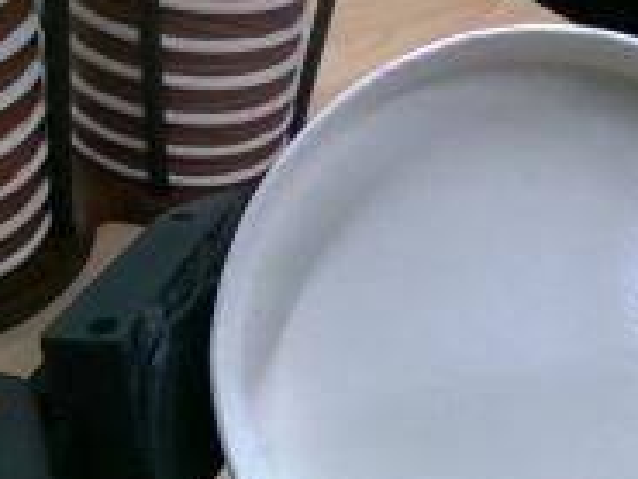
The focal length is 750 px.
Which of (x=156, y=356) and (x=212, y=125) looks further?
(x=212, y=125)

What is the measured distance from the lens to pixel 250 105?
277 mm

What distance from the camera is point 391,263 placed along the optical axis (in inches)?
3.44

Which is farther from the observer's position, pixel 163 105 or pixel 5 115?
pixel 163 105

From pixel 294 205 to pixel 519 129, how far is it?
0.090 ft

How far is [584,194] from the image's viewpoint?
0.084 metres

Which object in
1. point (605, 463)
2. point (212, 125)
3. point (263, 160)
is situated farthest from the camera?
point (263, 160)

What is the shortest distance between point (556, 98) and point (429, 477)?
46 mm

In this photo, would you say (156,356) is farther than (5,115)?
No

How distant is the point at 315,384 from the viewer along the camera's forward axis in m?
0.086

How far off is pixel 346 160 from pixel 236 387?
2.8 centimetres

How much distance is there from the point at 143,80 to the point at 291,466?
19.6 centimetres

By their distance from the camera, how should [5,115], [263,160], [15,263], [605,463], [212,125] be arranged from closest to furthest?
1. [605,463]
2. [5,115]
3. [15,263]
4. [212,125]
5. [263,160]

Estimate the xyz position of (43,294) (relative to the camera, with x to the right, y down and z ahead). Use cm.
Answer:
(-8.4, 1.7, 25.0)

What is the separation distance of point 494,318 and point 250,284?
0.091ft

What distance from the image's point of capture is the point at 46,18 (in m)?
0.218

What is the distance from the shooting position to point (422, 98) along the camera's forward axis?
0.086 m

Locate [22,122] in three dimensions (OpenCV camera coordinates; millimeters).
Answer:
(-81, -33, 224)

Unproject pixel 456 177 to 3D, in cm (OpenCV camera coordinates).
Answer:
(1.6, -0.7, 8.7)

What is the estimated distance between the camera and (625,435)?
7.8cm

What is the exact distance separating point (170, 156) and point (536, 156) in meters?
0.210

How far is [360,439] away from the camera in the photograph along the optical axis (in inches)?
3.30

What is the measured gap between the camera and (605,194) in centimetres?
8.3
